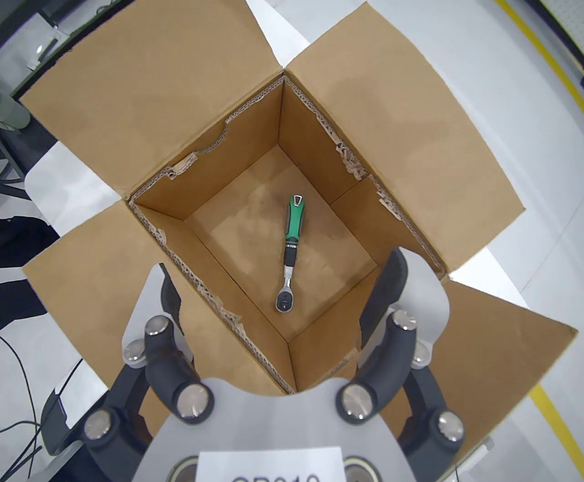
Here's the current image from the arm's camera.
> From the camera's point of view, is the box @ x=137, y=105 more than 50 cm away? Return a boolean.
False
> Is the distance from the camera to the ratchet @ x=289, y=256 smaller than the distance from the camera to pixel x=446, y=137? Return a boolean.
False
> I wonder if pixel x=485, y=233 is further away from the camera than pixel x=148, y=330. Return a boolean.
True
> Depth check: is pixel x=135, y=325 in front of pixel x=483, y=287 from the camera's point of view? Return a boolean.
True
